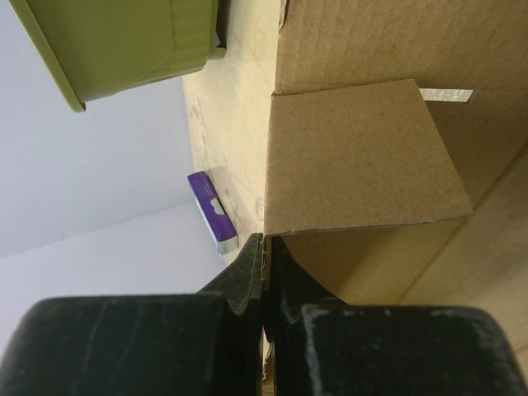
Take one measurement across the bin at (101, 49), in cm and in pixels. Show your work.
True span ≈ 17.1 cm
Opposite edges: (41, 56), (220, 56)
Span in pixels = 220 - 41 = 179 px
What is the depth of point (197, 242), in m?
0.934
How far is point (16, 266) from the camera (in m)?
0.835
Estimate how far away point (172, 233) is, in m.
0.941
